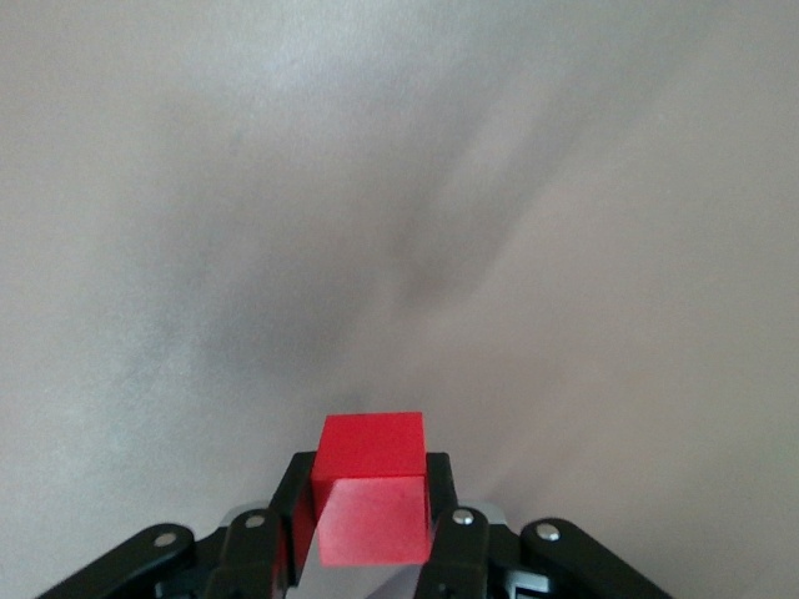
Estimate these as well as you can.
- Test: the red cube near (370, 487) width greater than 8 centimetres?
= Nope
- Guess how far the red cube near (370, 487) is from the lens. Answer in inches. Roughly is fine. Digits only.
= 6
